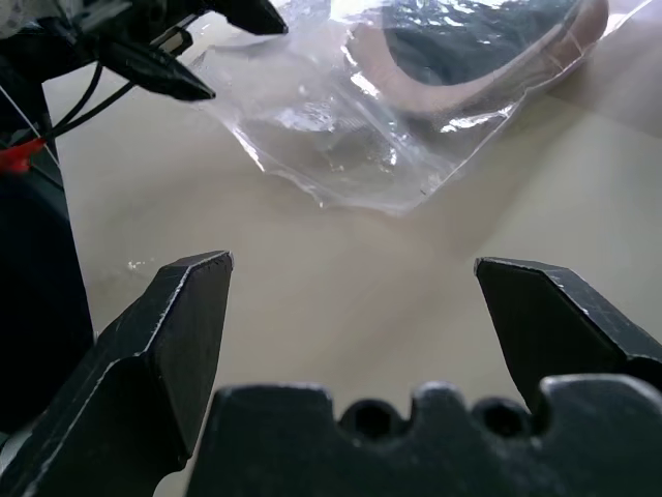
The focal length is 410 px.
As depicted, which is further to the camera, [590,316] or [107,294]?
[107,294]

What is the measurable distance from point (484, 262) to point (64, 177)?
1.399ft

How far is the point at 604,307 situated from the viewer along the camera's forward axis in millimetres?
66

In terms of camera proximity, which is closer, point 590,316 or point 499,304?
point 590,316

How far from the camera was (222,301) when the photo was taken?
0.09 metres

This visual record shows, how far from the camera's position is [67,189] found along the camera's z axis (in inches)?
15.08

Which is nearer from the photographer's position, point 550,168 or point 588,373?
point 588,373

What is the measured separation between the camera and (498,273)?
90mm

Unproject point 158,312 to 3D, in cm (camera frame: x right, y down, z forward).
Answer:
(-2.6, 1.0, 6.4)

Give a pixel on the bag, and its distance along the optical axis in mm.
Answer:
(341, 145), 296 mm

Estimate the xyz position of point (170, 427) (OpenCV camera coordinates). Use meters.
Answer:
(-0.024, 0.028, 0.063)

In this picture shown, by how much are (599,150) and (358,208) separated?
0.15 meters

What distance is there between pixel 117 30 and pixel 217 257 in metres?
0.21

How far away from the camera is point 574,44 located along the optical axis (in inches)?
10.78

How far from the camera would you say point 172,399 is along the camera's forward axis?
62mm

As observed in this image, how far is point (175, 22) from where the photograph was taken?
0.26 metres

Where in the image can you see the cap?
(485,40)

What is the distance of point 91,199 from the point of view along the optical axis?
361mm

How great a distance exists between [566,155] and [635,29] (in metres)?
0.13
